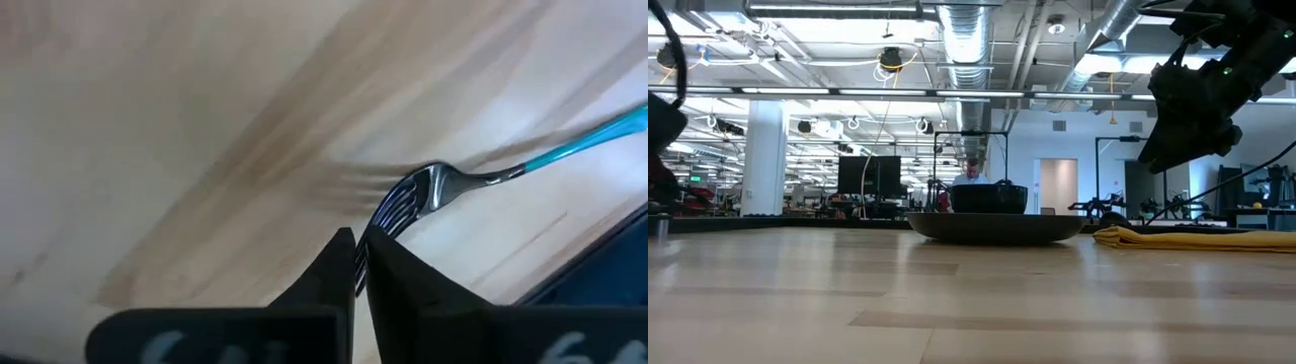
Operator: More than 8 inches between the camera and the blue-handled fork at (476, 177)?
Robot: No.
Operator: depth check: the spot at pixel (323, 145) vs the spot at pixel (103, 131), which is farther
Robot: It would be the spot at pixel (323, 145).
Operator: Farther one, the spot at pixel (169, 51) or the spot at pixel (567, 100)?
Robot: The spot at pixel (567, 100) is further.
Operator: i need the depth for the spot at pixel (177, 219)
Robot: About 4.2 inches from the camera.
